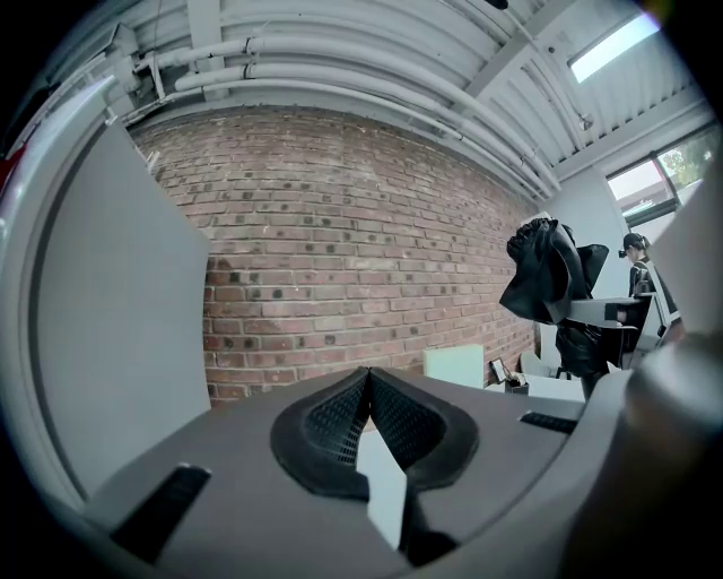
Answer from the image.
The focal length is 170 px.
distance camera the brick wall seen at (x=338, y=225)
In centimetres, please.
Close to 68.7 cm.
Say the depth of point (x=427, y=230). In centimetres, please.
The camera is 84.3 cm from point (x=427, y=230).
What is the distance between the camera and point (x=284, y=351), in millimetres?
Depth: 550 mm.
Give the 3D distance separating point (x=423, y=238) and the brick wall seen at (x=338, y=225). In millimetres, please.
That's roughly 429 mm.
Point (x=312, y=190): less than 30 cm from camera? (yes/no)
No.
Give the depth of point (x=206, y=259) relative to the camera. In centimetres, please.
Approximately 44.9 cm.
